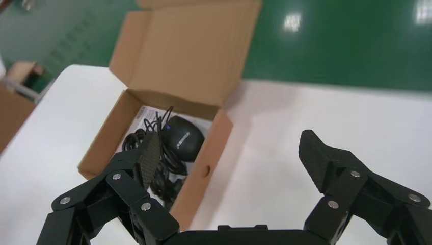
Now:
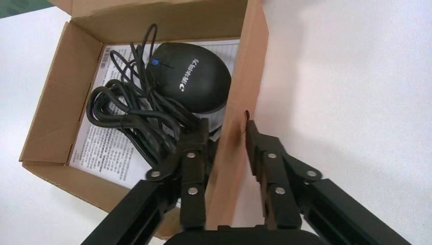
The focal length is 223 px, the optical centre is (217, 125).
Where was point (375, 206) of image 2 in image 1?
hidden
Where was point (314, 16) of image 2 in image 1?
[256, 123]
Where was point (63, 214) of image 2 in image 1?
hidden
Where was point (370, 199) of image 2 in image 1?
hidden
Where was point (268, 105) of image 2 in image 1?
[226, 163]
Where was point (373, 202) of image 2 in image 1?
hidden
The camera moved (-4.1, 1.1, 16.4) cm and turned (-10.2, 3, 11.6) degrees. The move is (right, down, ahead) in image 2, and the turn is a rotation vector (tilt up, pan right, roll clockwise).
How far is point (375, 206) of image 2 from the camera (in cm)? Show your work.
Match in image 1: hidden, so can't triangulate
Estimated depth ≈ 14.2 cm
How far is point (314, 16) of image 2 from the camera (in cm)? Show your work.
Match in image 1: (256, 123)
Lens distortion: small
With the camera's turn undone = (256, 123) rotated by (10.2, -3, -11.6) degrees = (240, 76)
Parallax in x = 240 - 314 = -74 px
Pixels from centre = 240 - 217 = 23 px
Depth = (focal length * move right - pixels from centre * move ahead) / parallax = (223 * (-4.1) - 23 * 16.4) / (-74) = (-914.3 - 377.2) / (-74) = -1291.5 / (-74) = 17.5 cm
